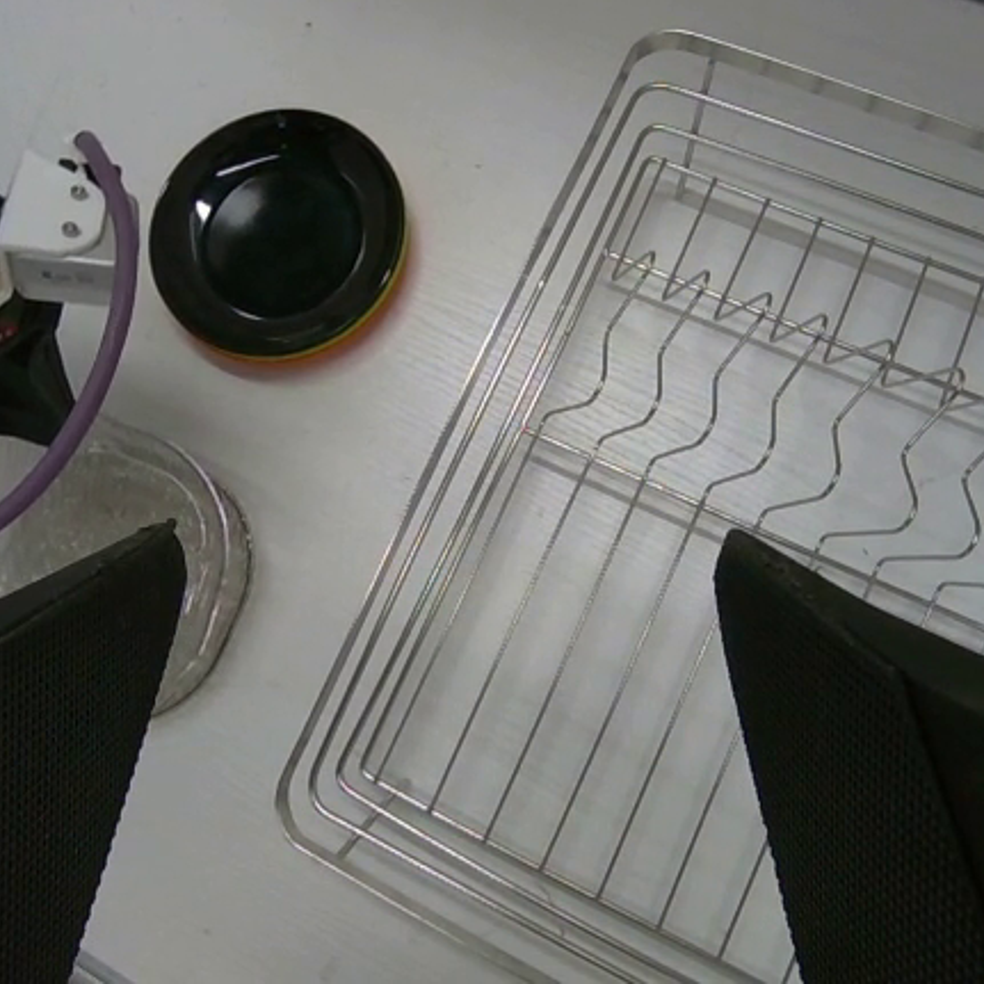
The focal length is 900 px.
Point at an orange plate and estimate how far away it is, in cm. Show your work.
Position in the image: (313, 336)
Endpoints: (277, 110), (277, 359)
Apparent span = 359 - 110 = 249 px
Real span ≈ 15.0 cm
Depth = focal length × real span / apparent span = 900 × 15.0 / 249 = 54.2 cm
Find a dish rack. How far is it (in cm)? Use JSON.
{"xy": [507, 802], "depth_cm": 45.7}
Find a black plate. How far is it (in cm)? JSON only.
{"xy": [279, 224], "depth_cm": 52.3}
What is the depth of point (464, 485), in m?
0.494
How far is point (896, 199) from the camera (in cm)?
49.9
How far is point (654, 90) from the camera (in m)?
0.532
